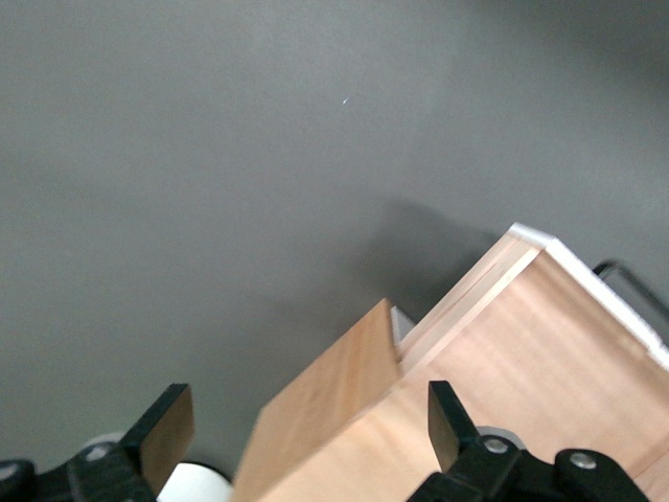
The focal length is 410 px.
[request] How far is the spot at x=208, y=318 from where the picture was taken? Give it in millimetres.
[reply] 572 millimetres
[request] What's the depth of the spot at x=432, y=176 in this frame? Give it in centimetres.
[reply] 49.0 centimetres
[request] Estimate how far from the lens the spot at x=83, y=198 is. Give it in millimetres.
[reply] 535 millimetres
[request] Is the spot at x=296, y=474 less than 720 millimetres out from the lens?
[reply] yes
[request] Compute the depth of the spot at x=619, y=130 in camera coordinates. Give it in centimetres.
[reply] 45.6 centimetres
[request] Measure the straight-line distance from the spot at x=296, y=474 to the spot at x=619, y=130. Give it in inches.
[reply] 19.9 inches
